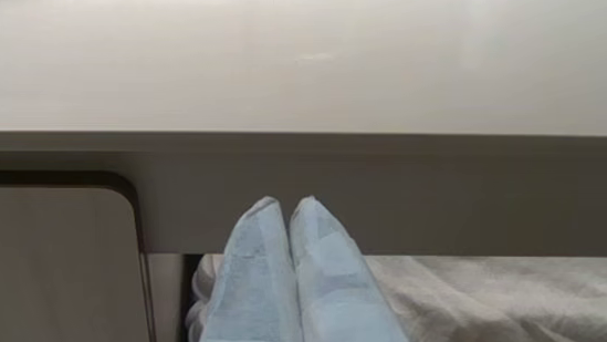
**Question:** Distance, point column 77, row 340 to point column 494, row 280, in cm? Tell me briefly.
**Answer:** Just about 45 cm.

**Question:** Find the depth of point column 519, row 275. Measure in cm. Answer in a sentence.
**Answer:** Its depth is about 77 cm.

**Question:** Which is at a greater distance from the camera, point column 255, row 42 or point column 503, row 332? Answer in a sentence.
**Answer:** Point column 503, row 332 is the farther one.

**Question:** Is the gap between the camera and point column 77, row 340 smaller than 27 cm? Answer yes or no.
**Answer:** no

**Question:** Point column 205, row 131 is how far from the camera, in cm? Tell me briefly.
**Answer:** 41 cm or so.

